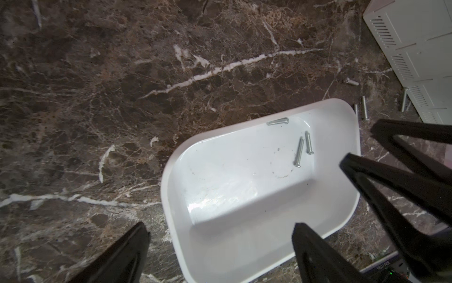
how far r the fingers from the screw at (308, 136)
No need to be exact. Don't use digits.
Two hundred twenty millimetres.
